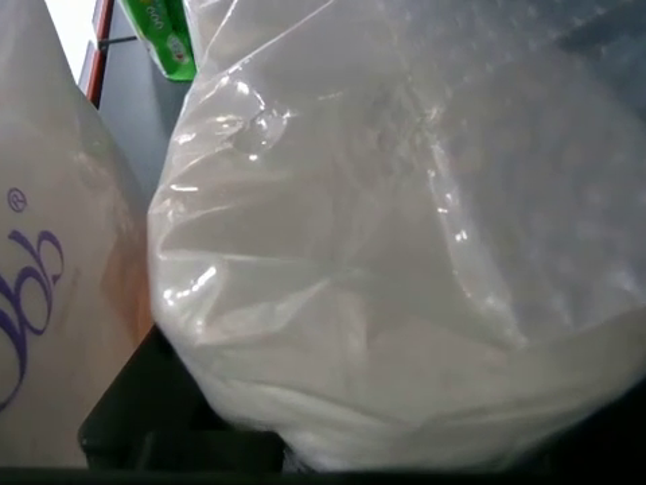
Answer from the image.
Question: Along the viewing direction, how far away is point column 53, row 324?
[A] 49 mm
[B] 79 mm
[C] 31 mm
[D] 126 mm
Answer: [D] 126 mm

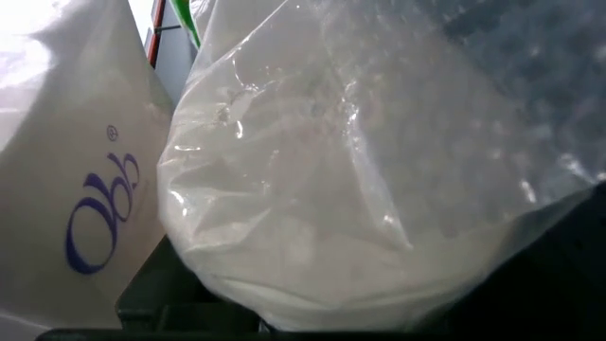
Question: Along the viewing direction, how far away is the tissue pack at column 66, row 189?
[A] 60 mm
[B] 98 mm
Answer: [B] 98 mm

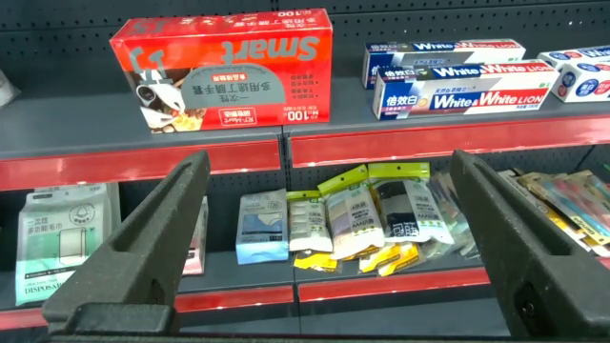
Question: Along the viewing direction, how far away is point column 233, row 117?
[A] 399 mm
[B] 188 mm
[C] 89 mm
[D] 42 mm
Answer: [A] 399 mm

